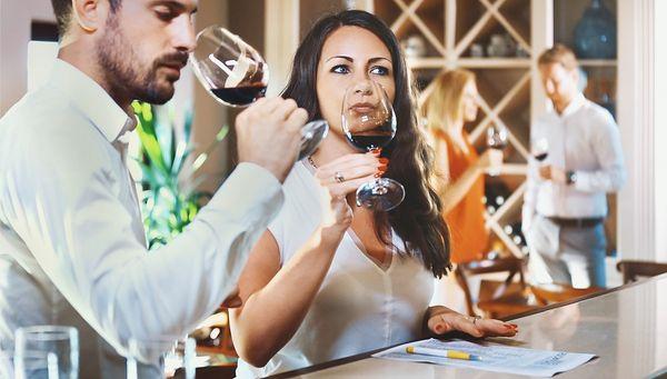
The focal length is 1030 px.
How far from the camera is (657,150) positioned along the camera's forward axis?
438 cm

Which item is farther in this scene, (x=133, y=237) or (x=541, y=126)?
(x=541, y=126)

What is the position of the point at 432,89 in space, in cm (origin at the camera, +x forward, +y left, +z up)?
(448, -43, 43)

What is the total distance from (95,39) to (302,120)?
290mm

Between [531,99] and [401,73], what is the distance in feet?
8.65

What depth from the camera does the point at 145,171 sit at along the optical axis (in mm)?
2537

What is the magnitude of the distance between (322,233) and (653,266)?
1.78 metres

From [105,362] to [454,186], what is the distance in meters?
2.88

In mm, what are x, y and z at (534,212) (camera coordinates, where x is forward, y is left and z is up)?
(4418, -858, -100)

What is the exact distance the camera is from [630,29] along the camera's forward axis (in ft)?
14.3

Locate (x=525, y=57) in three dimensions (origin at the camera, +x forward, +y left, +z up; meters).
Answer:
(4.64, -0.86, 0.59)

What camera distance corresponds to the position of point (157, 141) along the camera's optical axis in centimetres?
247

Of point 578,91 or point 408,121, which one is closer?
point 408,121

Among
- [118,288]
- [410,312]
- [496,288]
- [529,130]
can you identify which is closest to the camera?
[118,288]

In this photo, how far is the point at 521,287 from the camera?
3.77 m

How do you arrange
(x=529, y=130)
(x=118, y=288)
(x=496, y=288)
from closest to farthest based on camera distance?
(x=118, y=288) < (x=496, y=288) < (x=529, y=130)

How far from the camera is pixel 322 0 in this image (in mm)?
4297

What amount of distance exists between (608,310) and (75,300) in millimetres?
1194

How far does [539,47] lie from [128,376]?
11.5ft

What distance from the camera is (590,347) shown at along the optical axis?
66.4 inches

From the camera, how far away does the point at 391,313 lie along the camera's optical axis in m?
1.86

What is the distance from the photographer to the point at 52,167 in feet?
4.16

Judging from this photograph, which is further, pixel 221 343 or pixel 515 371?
pixel 221 343
